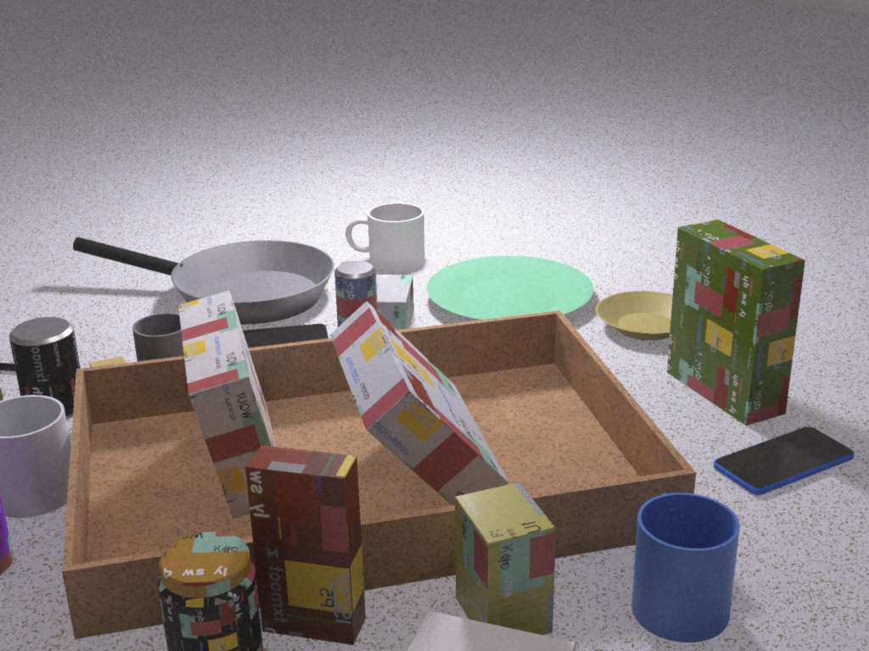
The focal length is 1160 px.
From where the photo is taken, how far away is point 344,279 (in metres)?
1.462

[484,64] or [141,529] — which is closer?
[141,529]

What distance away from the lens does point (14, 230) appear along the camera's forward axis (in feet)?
6.611

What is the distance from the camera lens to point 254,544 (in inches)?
39.74

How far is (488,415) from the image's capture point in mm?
1394

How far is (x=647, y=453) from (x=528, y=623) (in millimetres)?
284

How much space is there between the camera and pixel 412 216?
1856 millimetres

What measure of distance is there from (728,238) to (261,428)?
23.37 inches

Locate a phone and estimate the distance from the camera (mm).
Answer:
(782, 460), 1281 mm

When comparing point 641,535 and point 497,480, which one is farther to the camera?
point 497,480

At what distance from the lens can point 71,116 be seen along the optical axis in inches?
106.28

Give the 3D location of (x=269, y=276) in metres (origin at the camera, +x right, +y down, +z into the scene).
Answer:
(-0.255, -0.075, 1.794)

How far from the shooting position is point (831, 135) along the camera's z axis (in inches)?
96.47

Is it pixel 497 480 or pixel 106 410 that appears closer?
pixel 497 480

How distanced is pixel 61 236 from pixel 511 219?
77.3 cm

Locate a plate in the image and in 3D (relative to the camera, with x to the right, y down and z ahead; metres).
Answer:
[508, 286], at (0.111, -0.058, 1.742)

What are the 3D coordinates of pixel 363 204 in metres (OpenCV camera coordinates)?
(-0.128, -0.219, 2.103)

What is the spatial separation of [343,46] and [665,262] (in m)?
1.800

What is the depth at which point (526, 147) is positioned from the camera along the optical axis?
2412 mm
